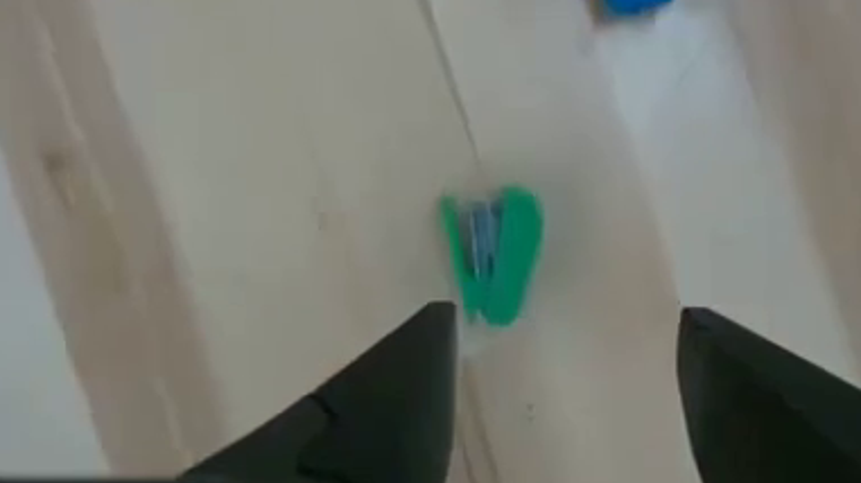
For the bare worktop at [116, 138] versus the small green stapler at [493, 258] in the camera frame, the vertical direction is up.
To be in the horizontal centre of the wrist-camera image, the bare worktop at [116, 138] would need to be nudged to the right.
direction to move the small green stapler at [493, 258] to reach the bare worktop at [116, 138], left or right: left
